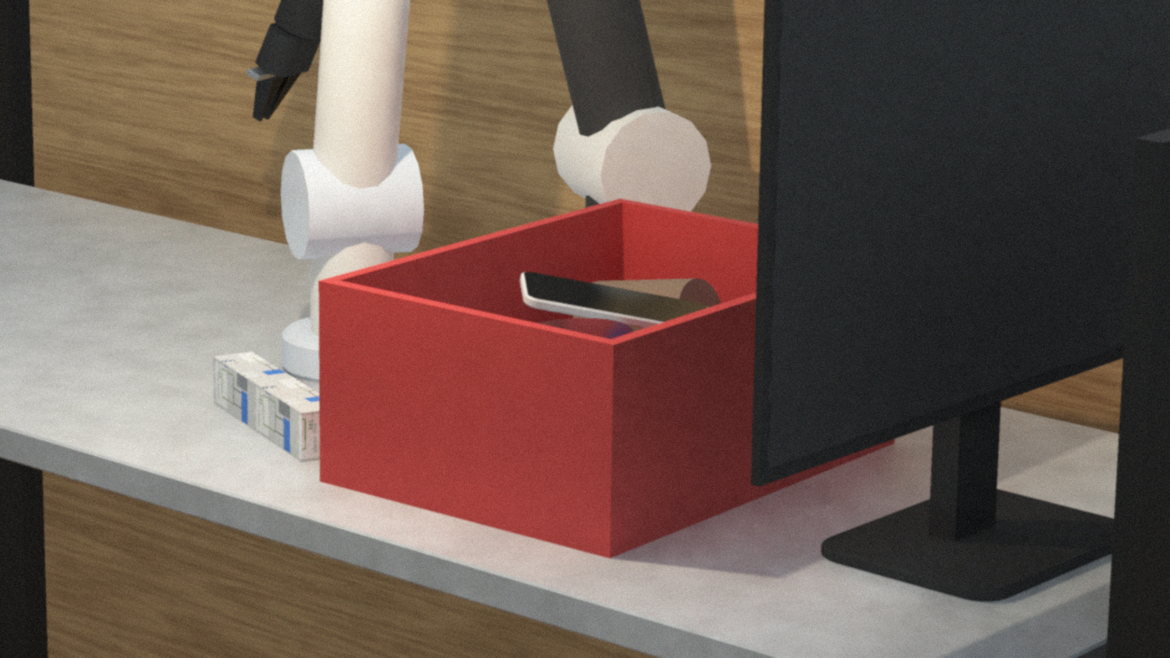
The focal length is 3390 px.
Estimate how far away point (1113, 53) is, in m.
2.643
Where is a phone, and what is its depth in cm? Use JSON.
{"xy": [602, 301], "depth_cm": 277.7}
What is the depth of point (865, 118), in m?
2.409
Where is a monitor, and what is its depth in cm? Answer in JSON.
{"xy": [945, 254], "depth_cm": 251.7}
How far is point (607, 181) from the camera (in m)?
3.075
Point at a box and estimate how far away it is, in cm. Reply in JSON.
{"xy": [269, 402], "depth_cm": 287.5}
